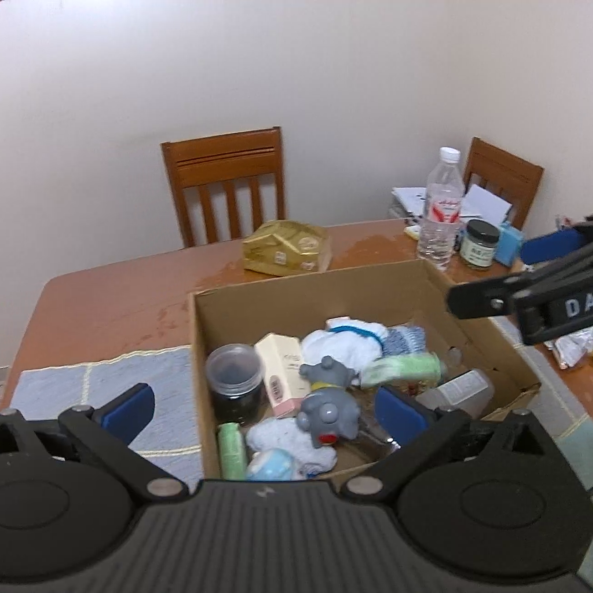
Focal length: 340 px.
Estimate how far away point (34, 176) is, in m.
0.832
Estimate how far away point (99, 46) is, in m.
0.667
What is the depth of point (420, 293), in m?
0.395
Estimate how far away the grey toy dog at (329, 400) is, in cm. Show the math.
Real span ≈ 4.4 cm
Opposite edges: (301, 405), (352, 397)
Span in pixels = √((352 - 301)² + (405 - 397)²) = 52 px
Depth = focal length × real span / span in pixels = 340 × 4.4 / 52 = 28.8 cm
